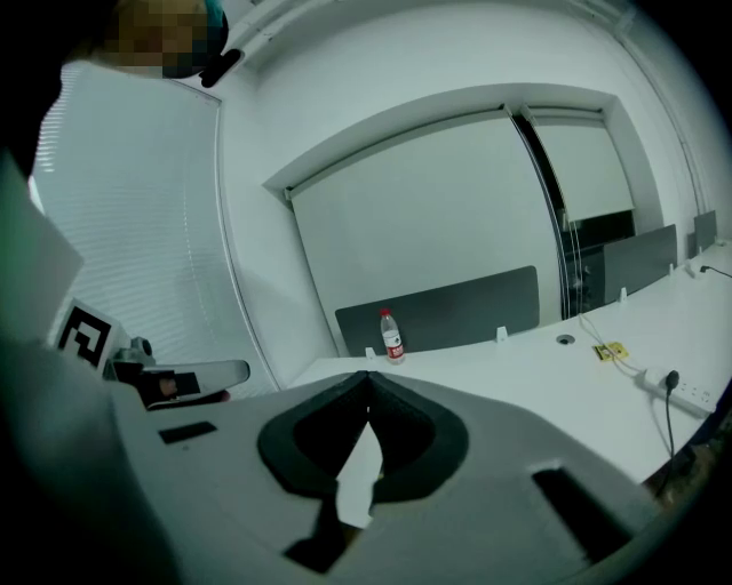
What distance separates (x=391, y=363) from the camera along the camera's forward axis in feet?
2.120

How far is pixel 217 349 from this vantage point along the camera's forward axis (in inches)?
19.60

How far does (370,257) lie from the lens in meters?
0.850

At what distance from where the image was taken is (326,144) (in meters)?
0.690

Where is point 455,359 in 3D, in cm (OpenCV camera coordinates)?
(31.5, 26.0, 54.8)

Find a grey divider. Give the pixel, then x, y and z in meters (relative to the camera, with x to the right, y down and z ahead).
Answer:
(459, 306), at (0.331, 0.073, 0.575)

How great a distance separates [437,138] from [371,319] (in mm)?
901

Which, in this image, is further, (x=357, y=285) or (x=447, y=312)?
(x=357, y=285)

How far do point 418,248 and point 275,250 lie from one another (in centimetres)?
72.5

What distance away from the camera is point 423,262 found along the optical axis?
0.766 metres

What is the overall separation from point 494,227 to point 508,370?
22.73 inches

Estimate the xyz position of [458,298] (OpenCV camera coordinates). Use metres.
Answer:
(0.323, 0.043, 0.570)

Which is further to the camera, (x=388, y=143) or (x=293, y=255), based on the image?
(x=293, y=255)

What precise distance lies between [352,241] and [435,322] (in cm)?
55.5

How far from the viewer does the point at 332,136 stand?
647 mm

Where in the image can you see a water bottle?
[392,336]

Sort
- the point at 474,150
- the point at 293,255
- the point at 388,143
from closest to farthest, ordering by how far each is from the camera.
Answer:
1. the point at 474,150
2. the point at 388,143
3. the point at 293,255

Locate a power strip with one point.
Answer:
[677, 395]

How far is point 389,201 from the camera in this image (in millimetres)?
768

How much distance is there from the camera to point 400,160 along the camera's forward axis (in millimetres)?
713
